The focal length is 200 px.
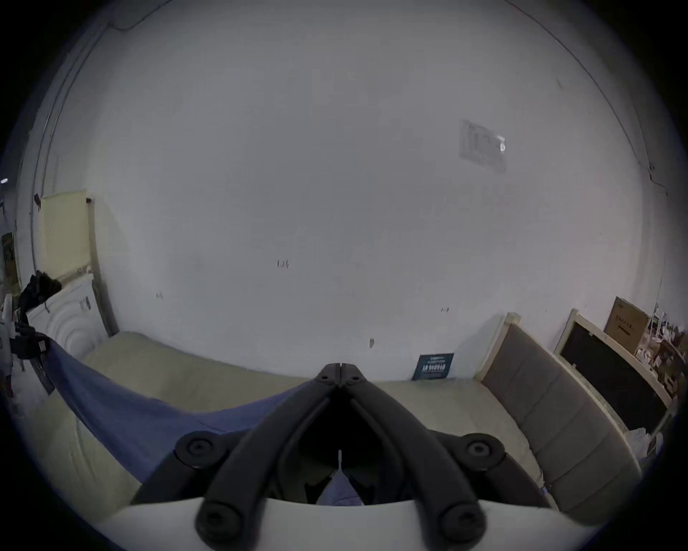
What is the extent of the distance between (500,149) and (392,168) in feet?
1.567

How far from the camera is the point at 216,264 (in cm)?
65.4

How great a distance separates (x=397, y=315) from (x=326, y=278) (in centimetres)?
28.9

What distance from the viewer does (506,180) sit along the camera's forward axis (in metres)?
0.566

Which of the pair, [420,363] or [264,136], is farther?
[420,363]

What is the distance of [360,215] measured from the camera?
24.26 inches

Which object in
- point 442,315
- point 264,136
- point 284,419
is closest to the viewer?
point 284,419

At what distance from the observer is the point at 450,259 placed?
2.165 ft

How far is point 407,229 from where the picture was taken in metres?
0.630

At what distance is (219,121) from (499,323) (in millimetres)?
1394

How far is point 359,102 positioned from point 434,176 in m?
0.348

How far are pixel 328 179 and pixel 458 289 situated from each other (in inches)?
23.76

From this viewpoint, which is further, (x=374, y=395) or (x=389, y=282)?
(x=389, y=282)

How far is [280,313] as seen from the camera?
2.322 feet

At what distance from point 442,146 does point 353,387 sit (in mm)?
743

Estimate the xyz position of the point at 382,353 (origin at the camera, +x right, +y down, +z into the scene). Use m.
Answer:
(0.154, 0.307, 0.765)

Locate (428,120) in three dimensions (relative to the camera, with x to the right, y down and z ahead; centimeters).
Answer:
(28.1, -51.9, 51.4)

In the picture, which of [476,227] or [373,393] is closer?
[373,393]

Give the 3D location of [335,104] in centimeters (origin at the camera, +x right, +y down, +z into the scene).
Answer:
(-2.6, -54.7, 50.2)

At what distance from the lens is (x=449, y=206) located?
1.986 feet

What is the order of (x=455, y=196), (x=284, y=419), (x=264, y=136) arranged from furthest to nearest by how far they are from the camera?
(x=455, y=196), (x=264, y=136), (x=284, y=419)

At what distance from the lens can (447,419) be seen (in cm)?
55.8

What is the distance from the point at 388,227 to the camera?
62.9 centimetres
